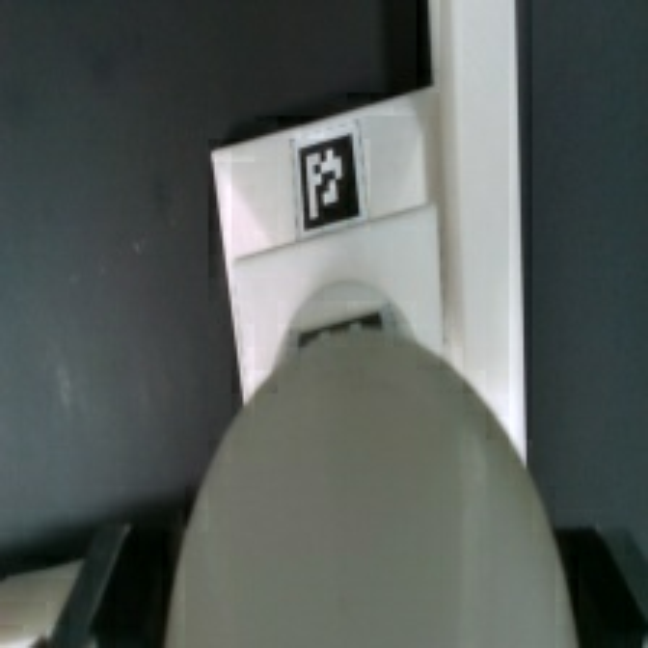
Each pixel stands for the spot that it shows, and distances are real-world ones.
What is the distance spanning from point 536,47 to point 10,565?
256mm

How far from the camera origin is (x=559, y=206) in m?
0.187

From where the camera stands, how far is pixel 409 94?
0.557 feet

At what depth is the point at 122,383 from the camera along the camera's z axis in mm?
194

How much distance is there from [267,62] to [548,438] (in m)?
0.150

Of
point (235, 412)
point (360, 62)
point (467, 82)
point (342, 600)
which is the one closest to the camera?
point (342, 600)

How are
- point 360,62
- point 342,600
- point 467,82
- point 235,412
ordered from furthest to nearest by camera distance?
point 235,412 > point 360,62 > point 467,82 > point 342,600

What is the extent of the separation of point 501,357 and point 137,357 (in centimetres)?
14.5

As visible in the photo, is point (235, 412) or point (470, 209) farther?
point (235, 412)

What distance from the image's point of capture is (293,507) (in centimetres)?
6.8

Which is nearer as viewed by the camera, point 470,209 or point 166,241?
point 470,209

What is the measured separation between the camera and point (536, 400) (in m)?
0.199

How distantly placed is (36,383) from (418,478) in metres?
0.185

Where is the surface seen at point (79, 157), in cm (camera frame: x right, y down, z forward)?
(-9.7, -3.5, 17.9)

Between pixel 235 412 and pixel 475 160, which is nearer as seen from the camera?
pixel 475 160

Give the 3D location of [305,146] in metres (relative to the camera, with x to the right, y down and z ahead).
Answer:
(-0.009, -0.036, 0.169)

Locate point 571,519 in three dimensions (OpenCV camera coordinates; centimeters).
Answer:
(11.0, 5.1, 20.8)

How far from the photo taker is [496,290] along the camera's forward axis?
16.0 cm

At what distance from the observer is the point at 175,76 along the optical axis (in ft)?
0.576

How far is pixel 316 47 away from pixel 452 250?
67mm

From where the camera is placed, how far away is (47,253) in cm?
18.4

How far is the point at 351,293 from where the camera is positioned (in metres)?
0.123

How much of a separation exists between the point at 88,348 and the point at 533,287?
0.186 meters
